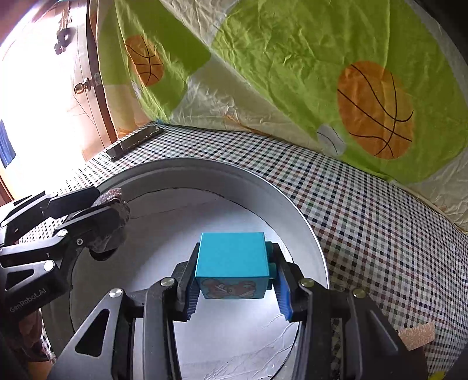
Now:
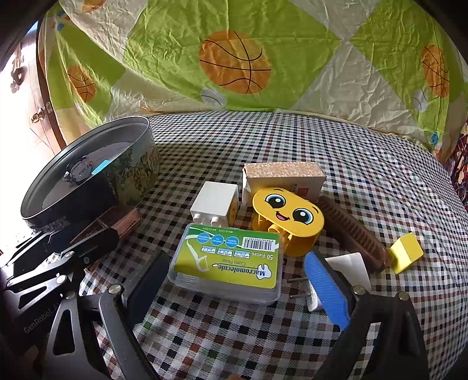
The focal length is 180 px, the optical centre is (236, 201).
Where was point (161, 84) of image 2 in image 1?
[267, 96]
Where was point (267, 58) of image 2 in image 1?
[413, 126]
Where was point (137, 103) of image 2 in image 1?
[222, 108]
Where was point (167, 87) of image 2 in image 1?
[274, 104]
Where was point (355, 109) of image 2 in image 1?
[455, 205]
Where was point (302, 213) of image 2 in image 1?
out of view
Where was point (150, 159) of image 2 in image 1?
hidden
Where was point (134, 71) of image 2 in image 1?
[226, 63]
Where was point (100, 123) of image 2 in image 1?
[164, 121]
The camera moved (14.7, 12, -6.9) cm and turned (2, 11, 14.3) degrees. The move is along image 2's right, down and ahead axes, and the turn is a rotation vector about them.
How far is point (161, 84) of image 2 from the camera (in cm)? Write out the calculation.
Same point in image 1: (267, 96)
Lens distortion: too large to triangulate
Depth ~ 36.2 cm
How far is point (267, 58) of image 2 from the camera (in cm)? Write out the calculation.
Same point in image 1: (413, 126)
Lens distortion: too large to triangulate
Depth ~ 28.1 cm
